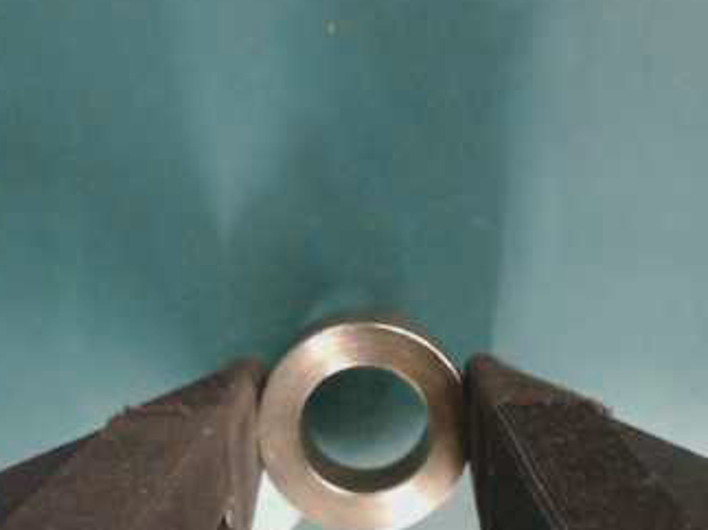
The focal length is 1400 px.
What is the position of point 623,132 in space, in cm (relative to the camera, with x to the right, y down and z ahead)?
(2.9, -1.4, 15.0)

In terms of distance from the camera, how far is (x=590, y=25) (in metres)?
0.15

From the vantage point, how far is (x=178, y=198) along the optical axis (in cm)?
15.0

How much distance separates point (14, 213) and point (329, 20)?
3.9 cm

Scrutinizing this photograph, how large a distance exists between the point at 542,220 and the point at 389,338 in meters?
0.02

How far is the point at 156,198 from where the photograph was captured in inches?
5.92

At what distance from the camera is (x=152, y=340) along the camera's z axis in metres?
0.15

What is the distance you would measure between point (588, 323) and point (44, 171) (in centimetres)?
6.1

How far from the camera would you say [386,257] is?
0.15m

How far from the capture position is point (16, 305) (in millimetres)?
151

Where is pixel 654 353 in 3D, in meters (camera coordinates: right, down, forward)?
(0.033, 0.010, 0.153)

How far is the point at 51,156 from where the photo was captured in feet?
0.49

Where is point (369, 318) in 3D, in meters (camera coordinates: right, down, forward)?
(0.002, 0.006, 0.160)

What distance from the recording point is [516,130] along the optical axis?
150 millimetres

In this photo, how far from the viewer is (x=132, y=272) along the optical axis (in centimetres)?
15.1

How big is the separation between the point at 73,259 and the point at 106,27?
2.5 centimetres

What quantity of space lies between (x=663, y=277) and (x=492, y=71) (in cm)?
2.9

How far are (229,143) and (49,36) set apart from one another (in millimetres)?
22
